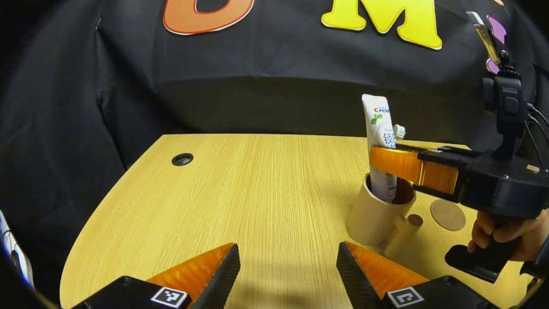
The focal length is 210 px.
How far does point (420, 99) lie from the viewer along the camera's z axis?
0.484 metres

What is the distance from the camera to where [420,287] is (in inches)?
2.50

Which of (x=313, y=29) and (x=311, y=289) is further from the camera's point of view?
(x=313, y=29)

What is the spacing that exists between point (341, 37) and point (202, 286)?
1.910ft

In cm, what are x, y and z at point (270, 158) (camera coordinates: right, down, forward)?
(-1.0, 1.0, 46.1)

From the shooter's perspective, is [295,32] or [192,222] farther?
[295,32]

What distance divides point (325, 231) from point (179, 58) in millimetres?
566

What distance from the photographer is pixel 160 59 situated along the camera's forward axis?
443 millimetres

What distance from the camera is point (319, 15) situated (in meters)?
0.396

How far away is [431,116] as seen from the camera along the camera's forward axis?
0.509 metres

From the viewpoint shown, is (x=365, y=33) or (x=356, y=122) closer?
(x=365, y=33)

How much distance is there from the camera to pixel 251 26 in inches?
16.45

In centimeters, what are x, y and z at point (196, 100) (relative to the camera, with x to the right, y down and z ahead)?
(-21.9, -17.0, 52.4)

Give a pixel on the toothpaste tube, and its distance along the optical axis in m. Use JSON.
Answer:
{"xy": [377, 122], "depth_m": 0.210}

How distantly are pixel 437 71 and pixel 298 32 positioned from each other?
0.432m

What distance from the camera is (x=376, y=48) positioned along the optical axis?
427 millimetres

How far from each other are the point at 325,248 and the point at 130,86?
2.233 ft

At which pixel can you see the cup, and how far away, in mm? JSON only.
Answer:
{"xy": [376, 220], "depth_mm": 224}

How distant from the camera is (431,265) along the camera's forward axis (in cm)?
19.5
